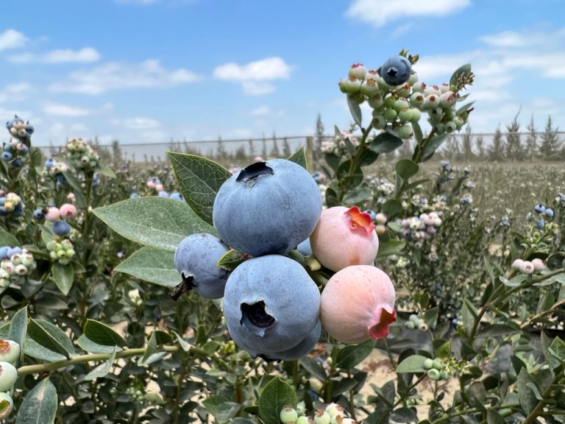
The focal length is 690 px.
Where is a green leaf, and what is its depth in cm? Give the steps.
Location: (154, 221)
Endpoints: (95, 213), (212, 228)
Size in pixels = sqrt((212 - 95)**2 + (228 - 213)**2) = 118 px
Physical size ~ 2.5 cm
Depth = focal length * physical size / size in pixels = 690 * 2.5 / 118 = 14.6 cm
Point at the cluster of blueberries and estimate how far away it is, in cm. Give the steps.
Location: (278, 278)
Endpoints: (214, 212), (384, 333)
Size in pixels = sqrt((384 - 214)**2 + (333 - 212)**2) = 209 px
Physical size ~ 3.7 cm
Depth = focal length * physical size / size in pixels = 690 * 3.7 / 209 = 12.2 cm
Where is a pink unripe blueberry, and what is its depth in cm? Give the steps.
Location: (357, 304)
Endpoints: (335, 338), (381, 270)
Size in pixels = sqrt((381 - 335)**2 + (338 - 270)**2) = 82 px
Physical size ~ 1.4 cm
Depth = focal length * physical size / size in pixels = 690 * 1.4 / 82 = 11.8 cm
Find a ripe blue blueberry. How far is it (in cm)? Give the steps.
Location: (267, 207)
Endpoints: (215, 227), (318, 188)
Size in pixels = sqrt((318 - 215)**2 + (227 - 188)**2) = 110 px
Physical size ~ 1.9 cm
Depth = focal length * physical size / size in pixels = 690 * 1.9 / 110 = 11.9 cm
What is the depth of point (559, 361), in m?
0.21
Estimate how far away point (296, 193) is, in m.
0.12
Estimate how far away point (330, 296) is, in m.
0.12
